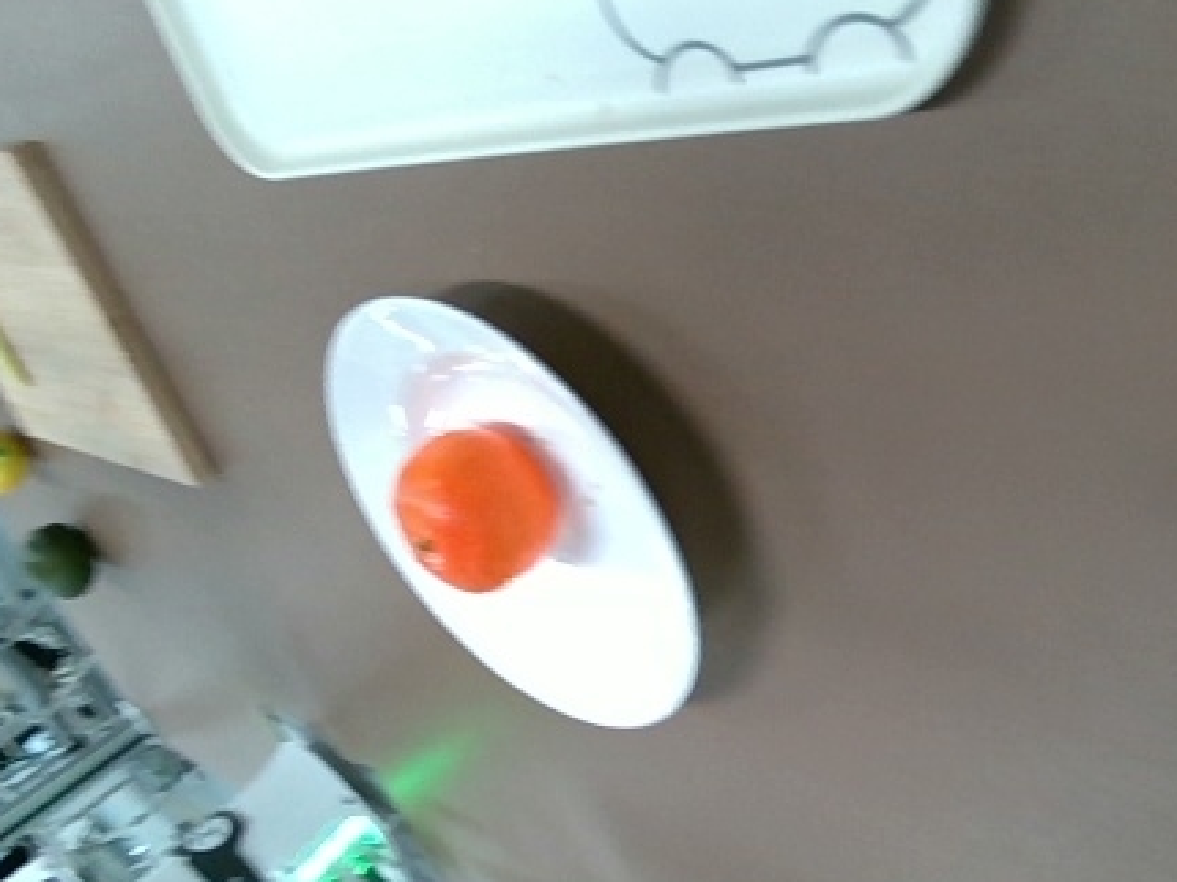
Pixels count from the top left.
1. Where the plate at (592, 631) currently is, that's where the orange at (480, 508) should go; what's the move in the camera's left/right, up/down and forward/back directions? (Unit: millimeters) Count right and down and forward as positive.
(41, 55, 61)
2. Can you tell me if the orange at (480, 508) is narrow enough for a gripper that opens to 40mm? Yes or no?
No
